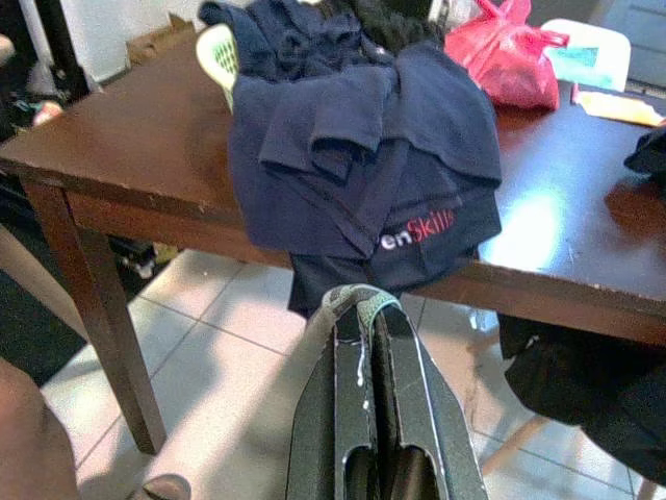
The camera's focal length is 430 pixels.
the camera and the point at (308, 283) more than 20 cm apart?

Yes.

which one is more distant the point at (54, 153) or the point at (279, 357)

point at (279, 357)

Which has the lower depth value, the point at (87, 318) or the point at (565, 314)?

point at (565, 314)

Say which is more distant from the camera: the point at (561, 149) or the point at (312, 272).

point at (561, 149)

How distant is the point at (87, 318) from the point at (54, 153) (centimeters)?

23.2

